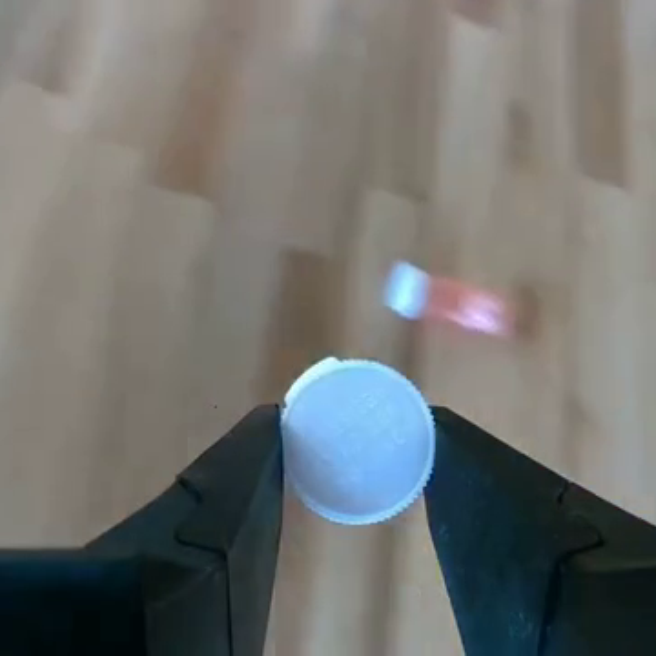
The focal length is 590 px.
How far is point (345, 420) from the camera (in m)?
0.096
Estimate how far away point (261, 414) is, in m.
0.100
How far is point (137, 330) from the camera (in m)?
0.304
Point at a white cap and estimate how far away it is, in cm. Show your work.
Location: (354, 420)
Edge pixels: (358, 361), (358, 523)
Apparent span = 523 − 361 = 162 px
Physical span ≈ 2.6 cm
Depth = focal length × physical span / apparent span = 590 × 2.6 / 162 = 9.5 cm
